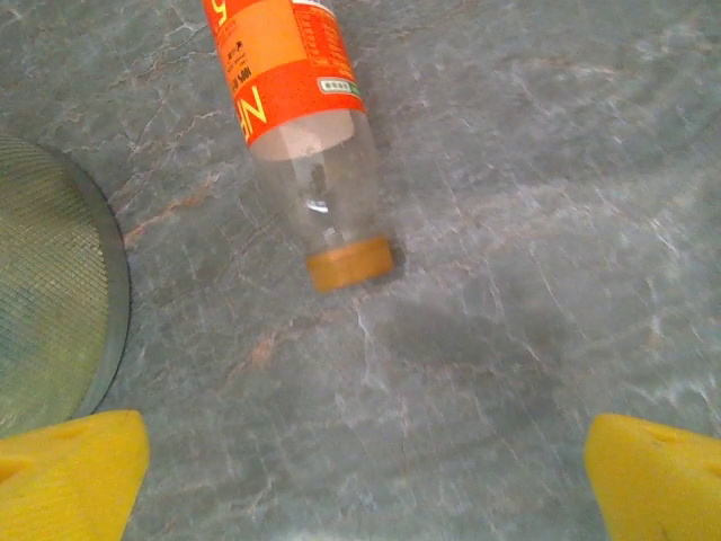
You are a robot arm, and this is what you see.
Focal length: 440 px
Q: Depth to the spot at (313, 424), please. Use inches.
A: 9.4 in
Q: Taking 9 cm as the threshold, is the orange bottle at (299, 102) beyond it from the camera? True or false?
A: True
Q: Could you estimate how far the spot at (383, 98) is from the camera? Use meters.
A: 0.231 m
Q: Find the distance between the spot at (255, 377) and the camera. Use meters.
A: 0.248 m
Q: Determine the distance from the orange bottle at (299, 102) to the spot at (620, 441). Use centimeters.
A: 16.3 cm
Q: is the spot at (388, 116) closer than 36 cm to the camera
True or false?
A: True
